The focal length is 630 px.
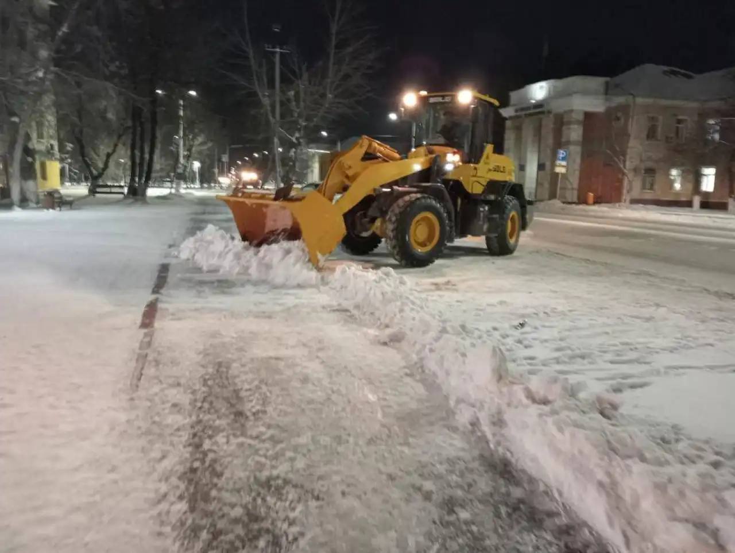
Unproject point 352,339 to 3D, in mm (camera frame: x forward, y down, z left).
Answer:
(6566, 654, 153)

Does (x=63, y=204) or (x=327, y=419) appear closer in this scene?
(x=327, y=419)

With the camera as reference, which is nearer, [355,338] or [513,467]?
[513,467]

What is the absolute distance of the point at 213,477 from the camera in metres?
3.74

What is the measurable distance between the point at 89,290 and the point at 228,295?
75.4 inches

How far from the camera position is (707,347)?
255 inches

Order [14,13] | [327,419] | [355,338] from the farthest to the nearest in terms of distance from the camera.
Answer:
[14,13], [355,338], [327,419]

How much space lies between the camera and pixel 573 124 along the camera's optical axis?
45.6 m

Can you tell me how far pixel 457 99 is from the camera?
12117mm

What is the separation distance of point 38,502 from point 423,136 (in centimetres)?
1056

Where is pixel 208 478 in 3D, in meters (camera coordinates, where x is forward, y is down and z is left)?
(3.72, 1.20, 0.94)

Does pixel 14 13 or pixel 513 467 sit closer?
pixel 513 467

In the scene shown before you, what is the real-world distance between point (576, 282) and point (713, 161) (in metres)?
39.2

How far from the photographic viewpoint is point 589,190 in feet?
156

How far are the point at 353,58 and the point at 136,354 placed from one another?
99.7ft

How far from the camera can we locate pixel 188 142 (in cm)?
5569

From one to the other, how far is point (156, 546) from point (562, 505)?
218 centimetres

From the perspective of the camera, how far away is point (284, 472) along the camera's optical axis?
381 centimetres

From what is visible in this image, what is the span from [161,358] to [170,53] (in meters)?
30.7

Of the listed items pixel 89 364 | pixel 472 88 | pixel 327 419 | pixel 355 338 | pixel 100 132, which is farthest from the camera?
pixel 100 132

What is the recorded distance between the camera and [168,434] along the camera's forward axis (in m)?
4.25

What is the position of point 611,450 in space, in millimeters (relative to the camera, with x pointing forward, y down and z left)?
(3836, 1061, -1487)

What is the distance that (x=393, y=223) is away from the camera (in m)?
10.6
